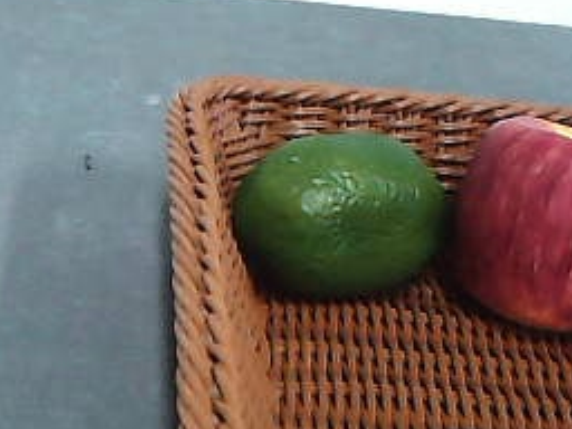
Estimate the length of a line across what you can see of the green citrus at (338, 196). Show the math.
Actual span ≈ 5.8 cm
Endpoints: (333, 132), (348, 299)
Span in pixels = √((348 - 333)² + (299 - 132)²) = 168 px
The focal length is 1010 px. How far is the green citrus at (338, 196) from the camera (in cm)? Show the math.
Depth = focal length × actual span / span in pixels = 1010 × 5.8 / 168 = 34.9 cm
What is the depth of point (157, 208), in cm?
43.9
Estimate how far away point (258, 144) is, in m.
0.399
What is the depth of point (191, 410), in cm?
23.0
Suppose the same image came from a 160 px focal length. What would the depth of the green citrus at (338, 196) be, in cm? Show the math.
Depth = focal length × actual span / span in pixels = 160 × 5.8 / 168 = 5.5 cm
